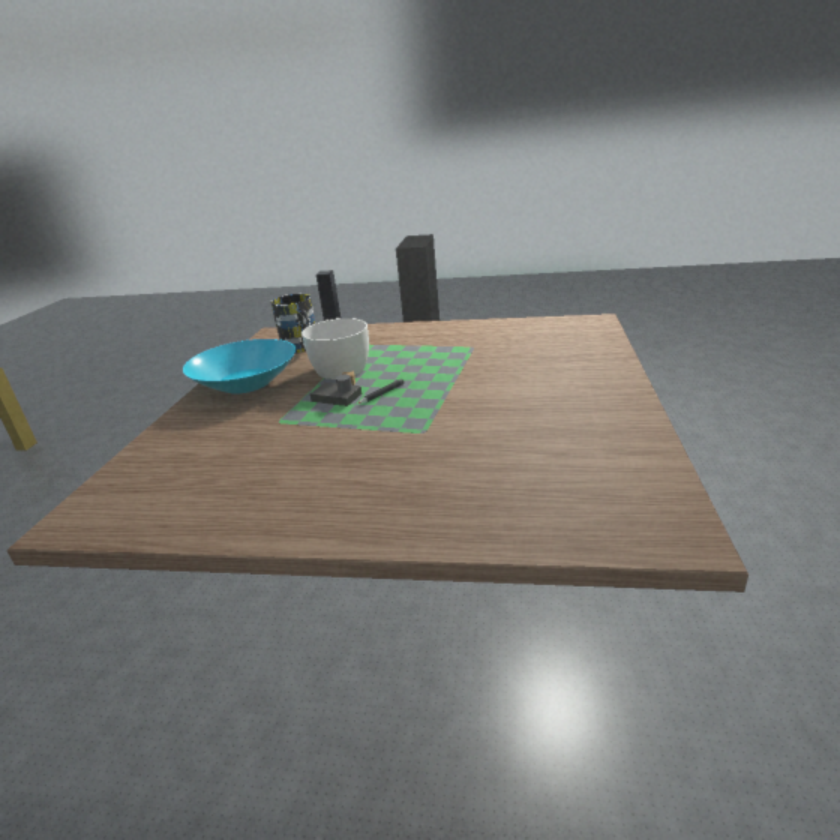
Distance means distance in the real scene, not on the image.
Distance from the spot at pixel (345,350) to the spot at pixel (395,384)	12.6 cm
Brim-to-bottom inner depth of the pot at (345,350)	8.8 cm
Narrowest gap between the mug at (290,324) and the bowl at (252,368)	5.7 cm
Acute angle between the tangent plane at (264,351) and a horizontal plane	43°
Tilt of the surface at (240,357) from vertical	50°
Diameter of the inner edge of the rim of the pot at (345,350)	12.9 cm
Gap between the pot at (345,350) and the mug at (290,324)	6.4 cm
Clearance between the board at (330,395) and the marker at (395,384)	1.9 cm
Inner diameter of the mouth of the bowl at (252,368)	22.2 cm
